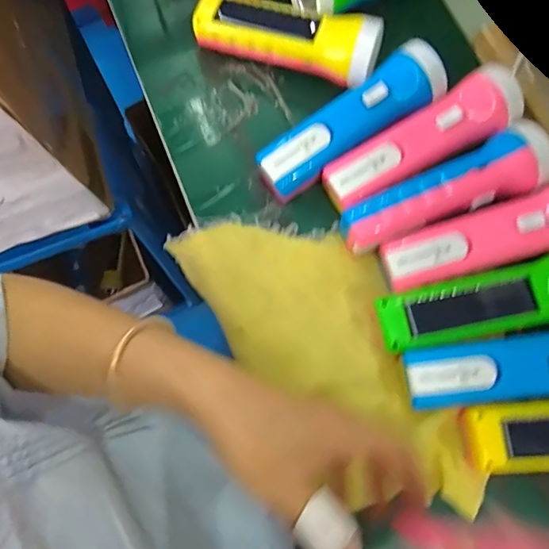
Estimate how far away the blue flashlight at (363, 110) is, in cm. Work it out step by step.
Endpoints: (263, 179), (440, 57)
Real span ≈ 17.8 cm
Span in pixels = √((440 − 263)² + (179 − 57)²) = 215 px
Focal length ≈ 450 px
Depth = focal length × real span ÷ span in pixels = 450 × 17.8 ÷ 215 = 37.3 cm
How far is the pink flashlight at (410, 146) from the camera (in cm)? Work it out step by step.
Endpoints: (328, 195), (518, 82)
Real span ≈ 17.9 cm
Span in pixels = √((518 − 328)² + (195 − 82)²) = 221 px
Depth = focal length × real span ÷ span in pixels = 450 × 17.9 ÷ 221 = 36.4 cm
